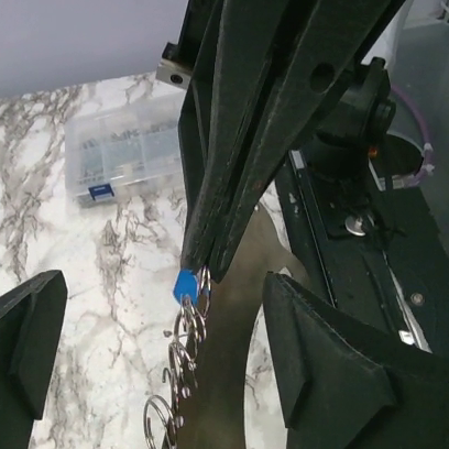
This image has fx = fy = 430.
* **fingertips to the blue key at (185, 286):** 19 millimeters.
